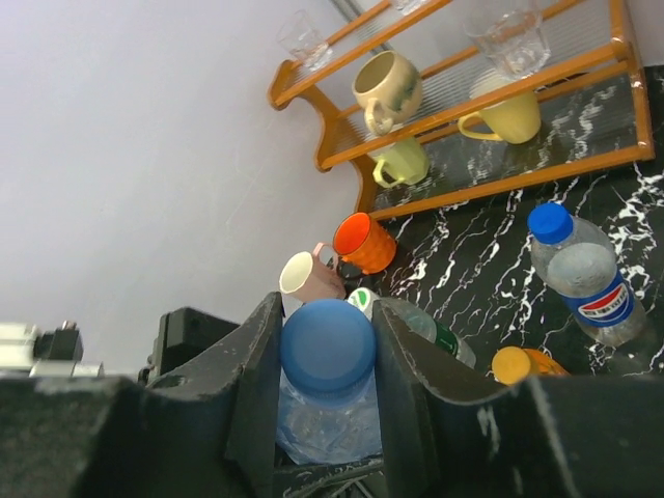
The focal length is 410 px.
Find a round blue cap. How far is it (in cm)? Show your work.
Location: (550, 220)
Opposite edges: (538, 205), (561, 240)
Size in the image = √((561 - 538)² + (240 - 205)²) = 42 px
True size ≈ 3.3 cm
Distance from the camera = focal length · true size / size in the image = 410 · 3.3 / 42 = 32.2 cm
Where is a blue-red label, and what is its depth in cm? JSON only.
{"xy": [609, 306], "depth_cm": 37.6}
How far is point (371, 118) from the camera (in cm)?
60.0
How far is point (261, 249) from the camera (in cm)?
85.1
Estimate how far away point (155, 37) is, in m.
0.652
